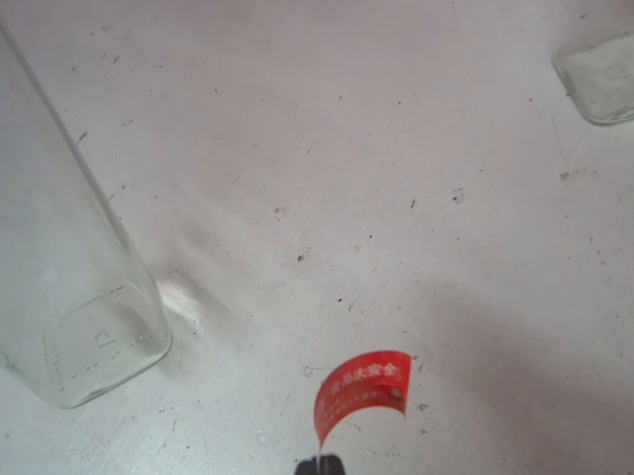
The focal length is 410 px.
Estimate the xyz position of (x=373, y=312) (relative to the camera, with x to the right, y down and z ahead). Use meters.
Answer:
(0.028, 0.035, 0.202)

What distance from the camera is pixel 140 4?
1.067 feet

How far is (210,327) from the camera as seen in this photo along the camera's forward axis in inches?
8.50

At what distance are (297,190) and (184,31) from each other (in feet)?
0.523

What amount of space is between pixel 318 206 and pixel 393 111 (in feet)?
0.231

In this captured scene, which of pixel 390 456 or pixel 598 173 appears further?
pixel 598 173

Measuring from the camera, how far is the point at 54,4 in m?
0.348

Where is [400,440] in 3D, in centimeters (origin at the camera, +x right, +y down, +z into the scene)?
(3.7, 8.5, 17.9)

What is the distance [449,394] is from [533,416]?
0.115 feet

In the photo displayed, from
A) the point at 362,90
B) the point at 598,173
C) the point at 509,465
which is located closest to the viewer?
the point at 509,465

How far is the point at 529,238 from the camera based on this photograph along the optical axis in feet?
0.655

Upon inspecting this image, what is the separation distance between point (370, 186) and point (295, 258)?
56mm

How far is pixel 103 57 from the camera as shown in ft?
1.020

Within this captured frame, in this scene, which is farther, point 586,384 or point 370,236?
point 370,236

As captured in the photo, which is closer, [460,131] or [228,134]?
[460,131]

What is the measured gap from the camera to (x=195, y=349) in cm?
21.3

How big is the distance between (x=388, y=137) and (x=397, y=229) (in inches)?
2.14

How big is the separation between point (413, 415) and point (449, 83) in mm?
175

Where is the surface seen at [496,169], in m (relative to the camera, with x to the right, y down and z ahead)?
(0.096, -0.033, 0.216)

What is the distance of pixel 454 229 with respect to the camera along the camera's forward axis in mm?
209

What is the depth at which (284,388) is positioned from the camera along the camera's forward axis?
7.76 inches

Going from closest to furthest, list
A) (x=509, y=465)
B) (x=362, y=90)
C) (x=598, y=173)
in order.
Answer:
(x=509, y=465) < (x=598, y=173) < (x=362, y=90)

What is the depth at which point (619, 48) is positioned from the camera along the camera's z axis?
0.743 feet
